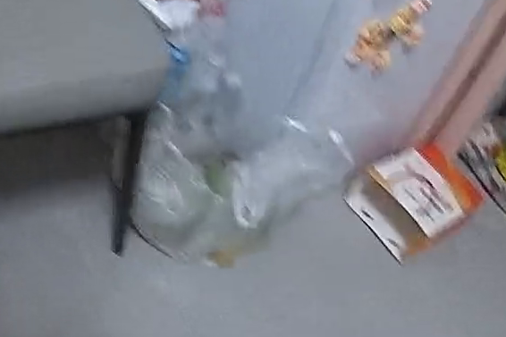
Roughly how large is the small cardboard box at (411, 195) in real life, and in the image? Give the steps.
Actual size ≈ 22.0 cm
Edges: (381, 161), (446, 234)
Size in pixels = √((446 - 381)² + (234 - 161)²) = 98 px
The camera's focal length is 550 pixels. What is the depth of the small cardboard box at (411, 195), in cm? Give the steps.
Depth = focal length · actual size / size in pixels = 550 · 22.0 / 98 = 123.5 cm
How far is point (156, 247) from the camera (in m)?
1.032
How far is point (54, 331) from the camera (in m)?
0.872
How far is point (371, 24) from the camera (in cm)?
86.8
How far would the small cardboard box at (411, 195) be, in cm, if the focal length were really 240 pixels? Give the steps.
Depth = focal length · actual size / size in pixels = 240 · 22.0 / 98 = 53.9 cm
